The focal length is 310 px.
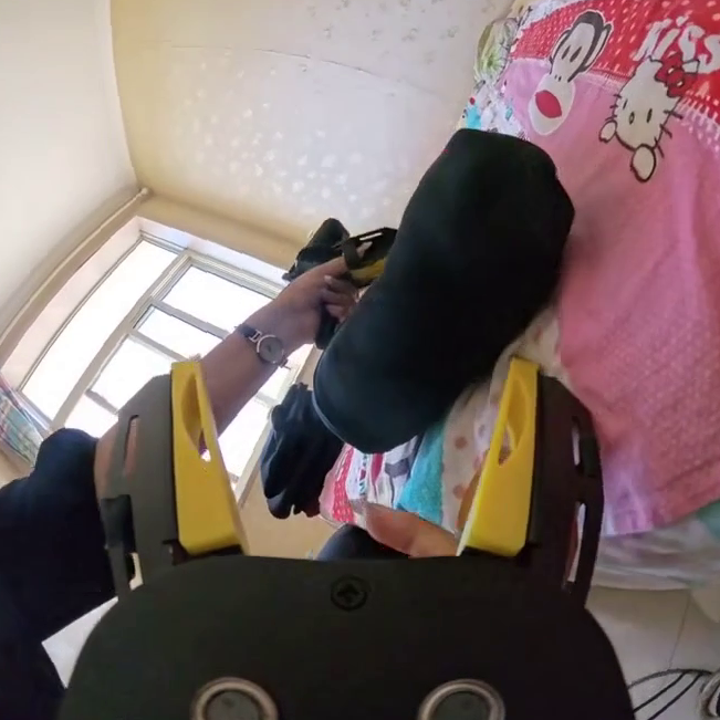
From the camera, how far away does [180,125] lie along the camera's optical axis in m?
1.682

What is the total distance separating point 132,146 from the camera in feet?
6.218

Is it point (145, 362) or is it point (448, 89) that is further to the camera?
point (145, 362)

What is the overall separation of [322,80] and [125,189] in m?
2.263

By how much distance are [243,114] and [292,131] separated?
1.216 ft

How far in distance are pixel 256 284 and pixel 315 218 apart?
0.746 meters

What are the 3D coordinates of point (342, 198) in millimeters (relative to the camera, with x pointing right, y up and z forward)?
(-115, 1119, 1977)

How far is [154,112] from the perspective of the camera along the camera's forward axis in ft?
5.194

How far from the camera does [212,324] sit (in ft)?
7.179

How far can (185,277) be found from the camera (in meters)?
2.377

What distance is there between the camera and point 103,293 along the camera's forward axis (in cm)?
208.3

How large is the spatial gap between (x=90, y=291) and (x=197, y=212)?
1210 millimetres

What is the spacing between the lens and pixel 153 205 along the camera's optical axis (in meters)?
2.290

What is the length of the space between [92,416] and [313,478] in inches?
76.19

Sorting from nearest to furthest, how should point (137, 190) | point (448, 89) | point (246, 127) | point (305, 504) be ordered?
point (305, 504), point (448, 89), point (246, 127), point (137, 190)

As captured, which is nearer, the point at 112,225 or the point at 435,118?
the point at 435,118

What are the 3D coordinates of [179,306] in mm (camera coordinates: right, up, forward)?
(-1458, 427, 2228)

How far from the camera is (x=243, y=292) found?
2.429 metres

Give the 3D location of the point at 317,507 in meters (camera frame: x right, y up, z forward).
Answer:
(-0.116, -0.415, 0.814)

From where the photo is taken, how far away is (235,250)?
2282mm

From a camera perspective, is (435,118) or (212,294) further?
(212,294)

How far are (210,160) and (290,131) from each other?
0.782 meters

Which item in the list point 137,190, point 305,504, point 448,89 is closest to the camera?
point 305,504
